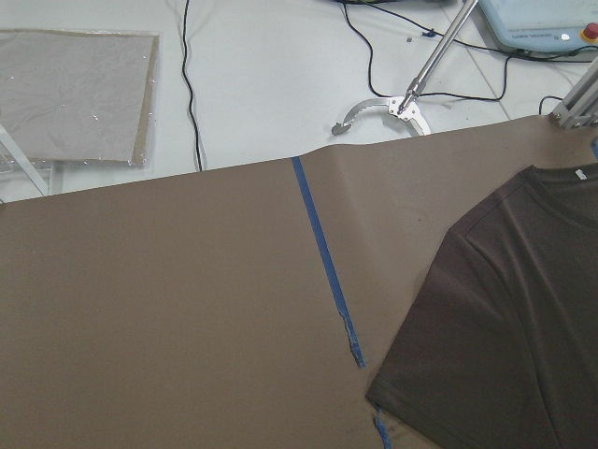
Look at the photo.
Prompt: Which lies at the greater depth: point <474, 209> or point <327, 339>?
Response: Point <474, 209>.

Prompt: What's the range from the camera to point <371, 228>?
Response: 19.4 inches.

Prompt: What distance separates point <290, 335> from the camera?
Response: 17.0 inches.

Prompt: Distance of point <59, 209> from the lens?
Response: 18.5 inches.

Prompt: I want the one farther from the camera, point <463, 390> or point <457, 51>.
Response: Point <457, 51>.

